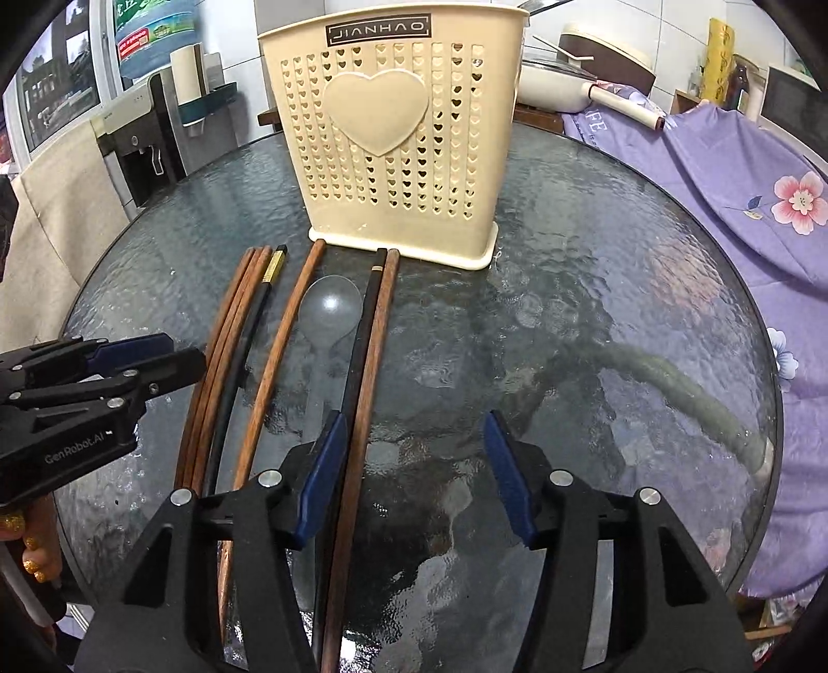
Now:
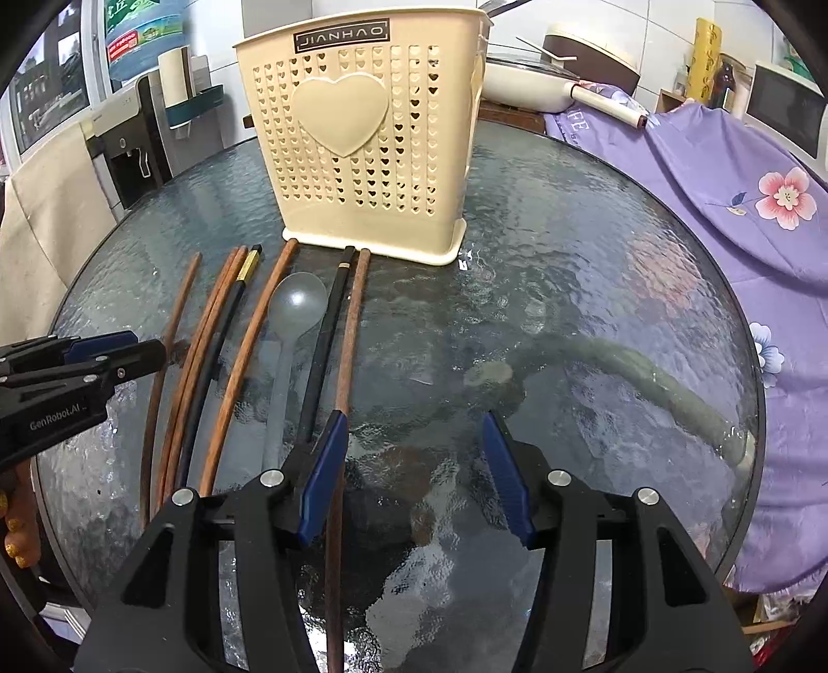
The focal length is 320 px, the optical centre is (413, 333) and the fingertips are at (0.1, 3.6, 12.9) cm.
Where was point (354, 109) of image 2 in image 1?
[391, 107]
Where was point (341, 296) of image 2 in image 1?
[375, 301]
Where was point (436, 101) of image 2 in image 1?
[478, 101]
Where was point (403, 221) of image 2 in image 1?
[439, 223]
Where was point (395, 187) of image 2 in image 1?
[431, 189]
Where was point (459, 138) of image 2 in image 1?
[500, 139]
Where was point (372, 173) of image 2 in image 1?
[408, 173]
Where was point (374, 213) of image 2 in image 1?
[408, 215]
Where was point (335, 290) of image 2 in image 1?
[370, 294]
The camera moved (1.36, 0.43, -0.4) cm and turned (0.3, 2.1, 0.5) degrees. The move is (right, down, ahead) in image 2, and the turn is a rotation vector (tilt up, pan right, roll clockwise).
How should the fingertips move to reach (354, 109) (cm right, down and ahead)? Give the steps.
Same point in image 1: (391, 107)
Lens distortion: too large to triangulate
Estimated depth ≈ 13.1 cm
Right of the camera ≈ -3.0 cm
Down from the camera ≈ -11.4 cm
From the fingertips = (right, down, depth) - fingertips = (-3.0, -11.4, 13.1) - (0.1, 3.6, 12.9) = (-3.1, -15.0, 0.2) cm
Between the fingers? no
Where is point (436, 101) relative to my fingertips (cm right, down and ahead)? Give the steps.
Same point in image 1: (478, 101)
Lens distortion: too large to triangulate
Estimated depth ≈ 12.0 cm
Right of the camera ≈ 1.1 cm
Down from the camera ≈ -10.9 cm
From the fingertips = (right, down, depth) - fingertips = (1.1, -10.9, 12.0) - (0.1, 3.6, 12.9) = (1.0, -14.5, -0.9) cm
Between the fingers? no
